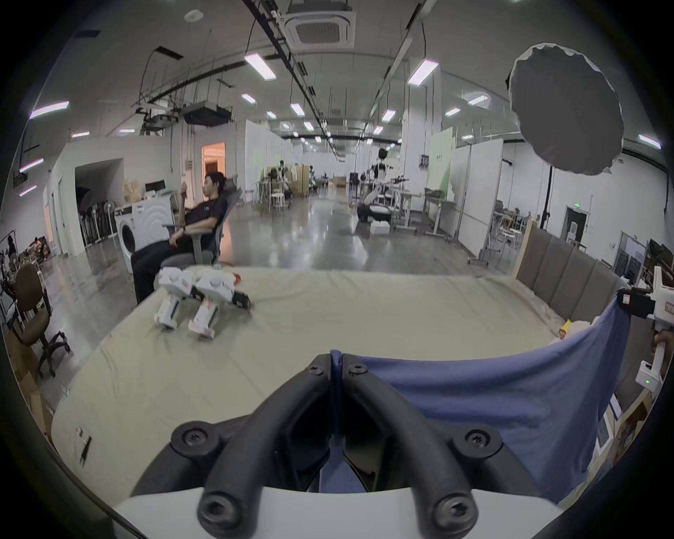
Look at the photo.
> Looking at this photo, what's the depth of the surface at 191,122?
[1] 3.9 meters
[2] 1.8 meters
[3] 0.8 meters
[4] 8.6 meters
1
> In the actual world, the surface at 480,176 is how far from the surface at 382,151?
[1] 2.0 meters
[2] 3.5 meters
1
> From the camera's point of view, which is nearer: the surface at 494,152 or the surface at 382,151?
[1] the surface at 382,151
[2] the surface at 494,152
2
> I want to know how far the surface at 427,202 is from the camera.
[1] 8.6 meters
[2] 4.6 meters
2
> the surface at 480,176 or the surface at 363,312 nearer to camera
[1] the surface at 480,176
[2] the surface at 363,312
2
